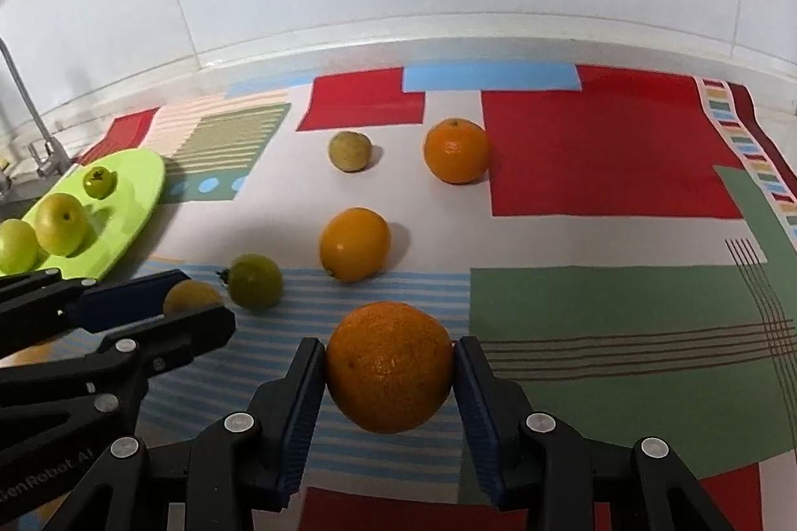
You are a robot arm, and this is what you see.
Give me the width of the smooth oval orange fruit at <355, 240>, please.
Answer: 0.036 m.
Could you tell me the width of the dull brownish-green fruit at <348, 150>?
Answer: 0.028 m.
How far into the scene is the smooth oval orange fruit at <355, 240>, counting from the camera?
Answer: 0.182 m.
